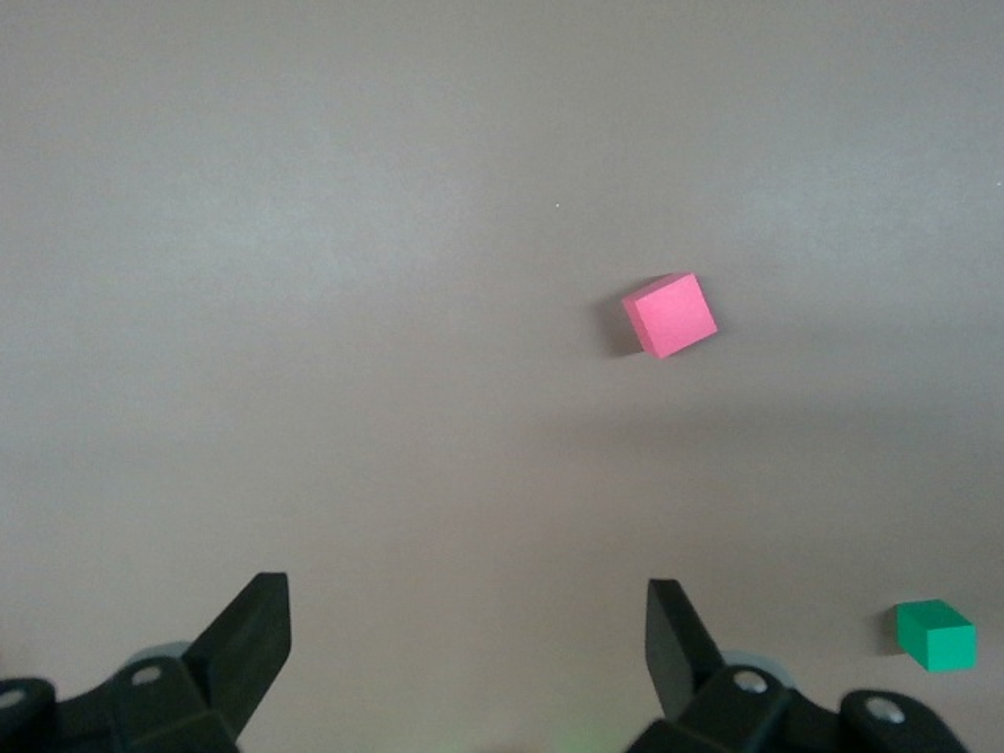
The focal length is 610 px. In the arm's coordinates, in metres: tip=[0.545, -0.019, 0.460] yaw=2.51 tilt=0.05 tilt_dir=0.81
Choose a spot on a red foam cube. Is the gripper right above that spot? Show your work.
Red foam cube: at (670, 314)
Going straight down, the gripper lands at: (500, 382)
Gap right in the picture ≈ 0.158 m
Gap up in the picture ≈ 0.067 m
Picture right, in the arm's axes = (cos(yaw), sin(yaw)) = (cos(2.51), sin(2.51)) = (-0.807, 0.590)
Picture up, in the arm's axes = (-sin(yaw), cos(yaw)) = (-0.590, -0.807)
Move = gap right × picture right + gap up × picture up = 0.158 × (-0.807, 0.590) + 0.067 × (-0.590, -0.807) = (-0.167, 0.039) m
Goal = tip + move = (0.545, -0.019) + (-0.167, 0.039) = (0.378, 0.020) m
Length of the move = √((-0.167)² + 0.039²) = 0.171 m
Lined up (within 0.02 m)? 0.171 ≥ 0.02, so no
